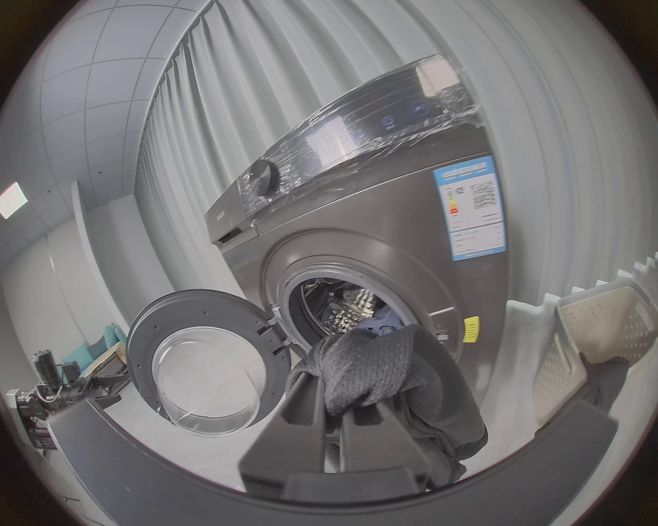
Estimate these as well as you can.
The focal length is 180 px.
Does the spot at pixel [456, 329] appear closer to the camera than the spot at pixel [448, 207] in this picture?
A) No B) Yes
A

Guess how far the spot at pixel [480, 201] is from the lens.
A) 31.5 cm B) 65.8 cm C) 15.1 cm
C

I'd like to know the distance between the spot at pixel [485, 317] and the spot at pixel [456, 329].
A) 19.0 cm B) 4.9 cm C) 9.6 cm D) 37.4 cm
B

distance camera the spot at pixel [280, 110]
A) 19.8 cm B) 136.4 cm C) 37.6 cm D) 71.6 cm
D

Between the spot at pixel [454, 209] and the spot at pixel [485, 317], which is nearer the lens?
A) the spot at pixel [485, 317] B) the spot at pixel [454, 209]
B

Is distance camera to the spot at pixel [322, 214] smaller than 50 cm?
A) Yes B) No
A

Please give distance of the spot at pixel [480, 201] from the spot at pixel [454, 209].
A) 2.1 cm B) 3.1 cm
B

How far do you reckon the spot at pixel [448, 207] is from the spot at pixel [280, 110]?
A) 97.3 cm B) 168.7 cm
A

